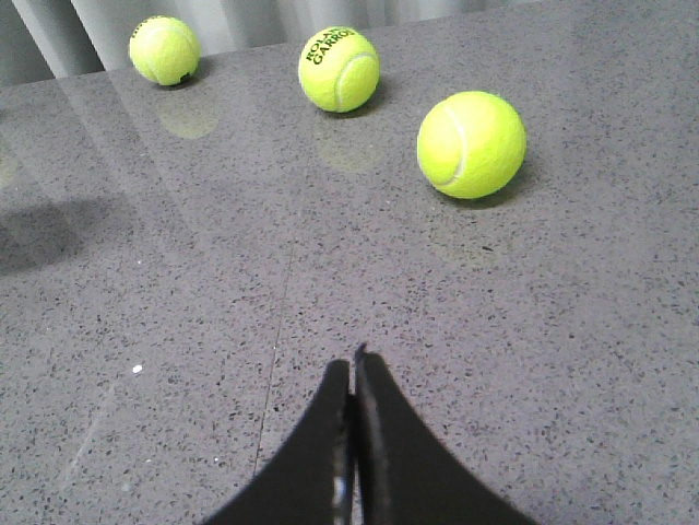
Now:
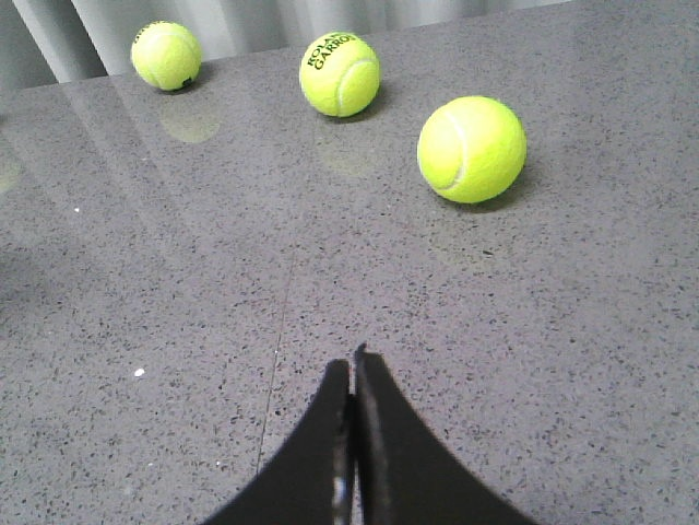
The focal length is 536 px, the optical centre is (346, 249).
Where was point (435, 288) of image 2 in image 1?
[434, 284]
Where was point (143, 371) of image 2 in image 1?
[141, 367]
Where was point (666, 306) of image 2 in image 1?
[666, 302]
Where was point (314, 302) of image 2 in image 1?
[312, 298]
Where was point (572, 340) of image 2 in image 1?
[572, 336]
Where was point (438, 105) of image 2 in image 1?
[437, 100]
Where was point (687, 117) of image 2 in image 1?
[687, 112]
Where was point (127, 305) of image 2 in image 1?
[125, 301]
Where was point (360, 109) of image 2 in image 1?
[359, 105]
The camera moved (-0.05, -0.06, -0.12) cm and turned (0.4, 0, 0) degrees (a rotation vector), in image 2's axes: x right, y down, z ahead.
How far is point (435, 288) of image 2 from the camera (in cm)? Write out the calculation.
Same point in image 1: (434, 284)
Lens distortion: small
Without the rotation = (434, 284) rotated by (-0.4, 0, 0) degrees = (434, 288)
Parallax in x = 434 - 435 = -1 px, too small to triangulate
Depth ~ 31.2 cm
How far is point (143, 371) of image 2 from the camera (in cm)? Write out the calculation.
Same point in image 1: (141, 367)
Lens distortion: small
Without the rotation = (141, 367) rotated by (-0.4, 0, 0) degrees = (141, 371)
Parallax in x = 141 - 143 = -2 px, too small to triangulate
Depth ~ 30.4 cm
